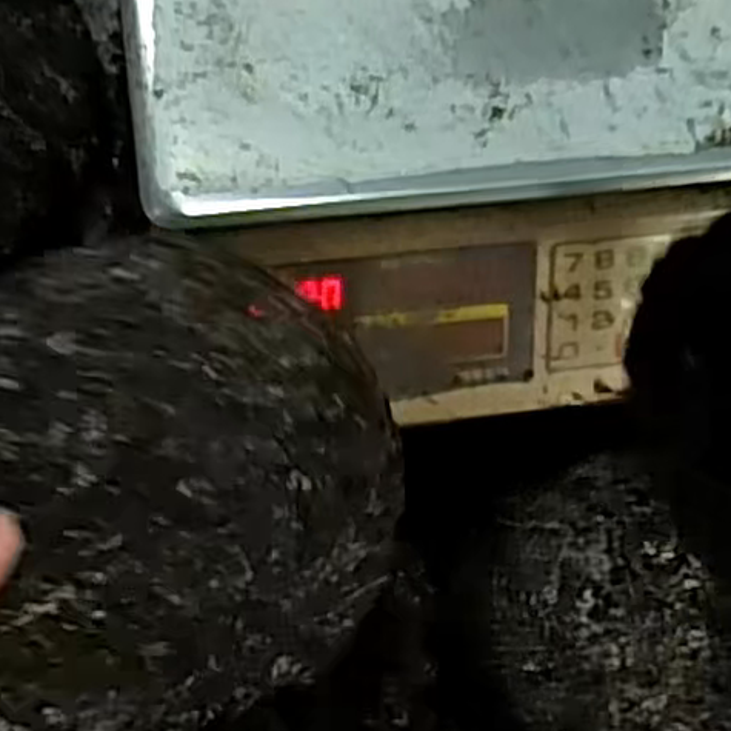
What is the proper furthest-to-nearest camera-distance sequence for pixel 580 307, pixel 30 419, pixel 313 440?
pixel 580 307 → pixel 313 440 → pixel 30 419

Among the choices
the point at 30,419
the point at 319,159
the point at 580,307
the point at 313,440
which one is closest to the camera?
the point at 30,419

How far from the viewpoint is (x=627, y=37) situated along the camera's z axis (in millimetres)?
546

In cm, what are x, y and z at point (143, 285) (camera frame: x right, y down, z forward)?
(-8.7, -3.0, 41.9)

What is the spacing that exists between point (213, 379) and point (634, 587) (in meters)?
0.305

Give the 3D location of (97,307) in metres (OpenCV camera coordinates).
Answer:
(-0.104, -0.021, 0.412)

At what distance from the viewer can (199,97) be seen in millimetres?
525

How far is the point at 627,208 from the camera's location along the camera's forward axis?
0.558m

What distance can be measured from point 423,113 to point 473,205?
1.98 inches

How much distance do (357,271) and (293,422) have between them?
0.465 ft

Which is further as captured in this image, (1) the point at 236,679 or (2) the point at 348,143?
(2) the point at 348,143

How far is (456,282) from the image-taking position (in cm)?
56.3

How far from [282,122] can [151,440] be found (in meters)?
0.186

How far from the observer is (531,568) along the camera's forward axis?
58.6cm

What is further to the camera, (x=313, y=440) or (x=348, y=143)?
(x=348, y=143)

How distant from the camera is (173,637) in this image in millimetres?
413

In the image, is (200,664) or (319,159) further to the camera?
(319,159)

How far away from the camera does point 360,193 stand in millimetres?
519

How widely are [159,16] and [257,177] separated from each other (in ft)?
0.307

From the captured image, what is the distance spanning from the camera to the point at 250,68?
1.741ft

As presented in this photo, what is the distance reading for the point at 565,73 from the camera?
0.540m

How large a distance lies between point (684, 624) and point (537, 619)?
0.090 metres

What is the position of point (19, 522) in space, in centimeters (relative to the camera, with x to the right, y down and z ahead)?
(-13.2, 6.0, 39.1)
